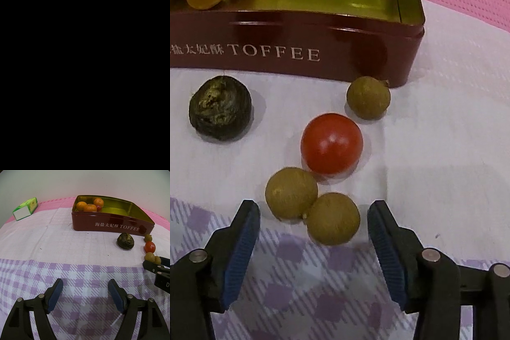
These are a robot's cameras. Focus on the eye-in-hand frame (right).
The red tomato seen at (330, 143) — how wide is it in reality? -> approx. 1.2 inches
Let me know the depth of the red tomato seen at (330, 143). -> approx. 4.6 inches
Which one is farther, camera-wise: the dark wrinkled fruit seen at (220, 110) or the dark red toffee tin seen at (273, 55)? -> the dark red toffee tin
